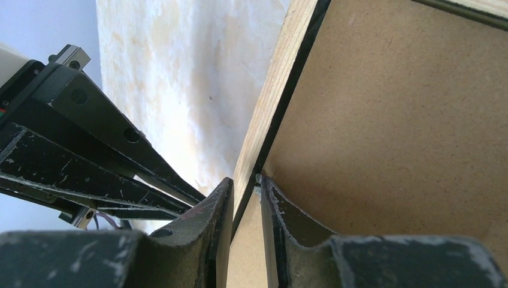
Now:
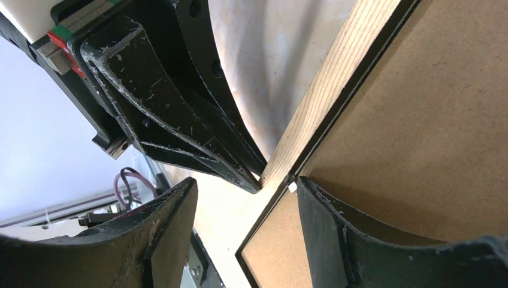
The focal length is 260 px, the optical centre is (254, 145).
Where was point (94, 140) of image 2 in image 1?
moved
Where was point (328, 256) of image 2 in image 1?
on the gripper
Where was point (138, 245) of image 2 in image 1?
on the gripper
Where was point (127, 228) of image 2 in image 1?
on the gripper
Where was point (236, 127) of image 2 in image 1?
moved
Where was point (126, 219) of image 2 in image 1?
on the gripper
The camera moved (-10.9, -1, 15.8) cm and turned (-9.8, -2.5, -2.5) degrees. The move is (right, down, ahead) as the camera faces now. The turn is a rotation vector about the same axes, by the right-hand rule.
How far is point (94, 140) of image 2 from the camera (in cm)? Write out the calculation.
Same point in image 1: it moved, so can't triangulate
Depth ~ 15.6 cm
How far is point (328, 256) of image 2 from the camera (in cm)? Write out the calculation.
Same point in image 1: it moves with the camera, so can't triangulate
Depth ~ 9.0 cm
